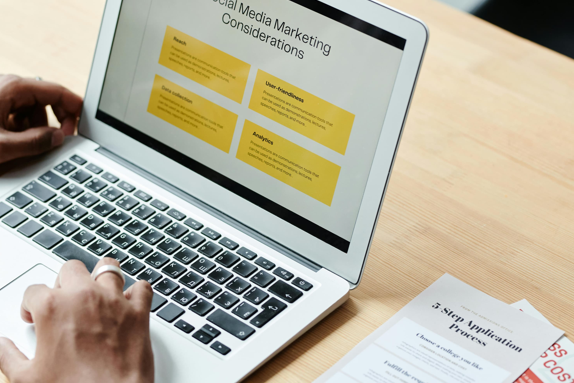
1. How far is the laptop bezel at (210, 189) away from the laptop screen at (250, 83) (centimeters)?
10.1 centimetres
